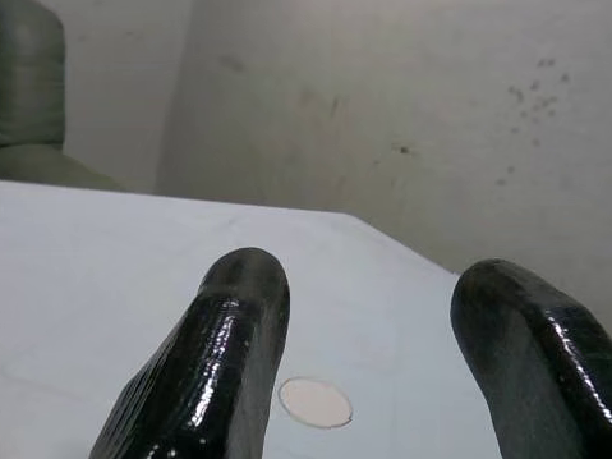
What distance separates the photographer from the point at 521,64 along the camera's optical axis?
0.800 m

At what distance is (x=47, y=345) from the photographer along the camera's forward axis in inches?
13.14

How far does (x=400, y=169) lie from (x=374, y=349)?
52.8 centimetres

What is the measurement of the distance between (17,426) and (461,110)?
0.769 metres

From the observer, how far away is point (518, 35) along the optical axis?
2.639 ft

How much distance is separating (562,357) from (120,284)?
419mm

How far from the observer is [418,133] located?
0.901 meters

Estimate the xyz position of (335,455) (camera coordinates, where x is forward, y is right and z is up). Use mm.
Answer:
(314, 18, -137)

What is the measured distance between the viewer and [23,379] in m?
0.299

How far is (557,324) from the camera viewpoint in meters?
0.070

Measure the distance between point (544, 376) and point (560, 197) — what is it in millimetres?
792

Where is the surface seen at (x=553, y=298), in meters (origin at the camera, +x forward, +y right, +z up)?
(0.076, 0.038, -0.010)

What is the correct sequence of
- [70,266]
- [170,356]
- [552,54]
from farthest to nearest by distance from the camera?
[552,54] → [70,266] → [170,356]

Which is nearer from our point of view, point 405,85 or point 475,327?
point 475,327

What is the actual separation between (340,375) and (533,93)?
0.604 m

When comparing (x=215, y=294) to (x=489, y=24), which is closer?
(x=215, y=294)

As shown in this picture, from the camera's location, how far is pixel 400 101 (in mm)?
928

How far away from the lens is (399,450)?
33.5cm

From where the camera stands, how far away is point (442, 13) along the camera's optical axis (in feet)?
2.874

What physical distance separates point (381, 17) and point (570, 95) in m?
0.380

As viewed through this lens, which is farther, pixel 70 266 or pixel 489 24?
pixel 489 24

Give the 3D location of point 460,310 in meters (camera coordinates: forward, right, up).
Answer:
(0.098, 0.030, -0.015)

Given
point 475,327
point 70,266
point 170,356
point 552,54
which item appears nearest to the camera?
point 170,356
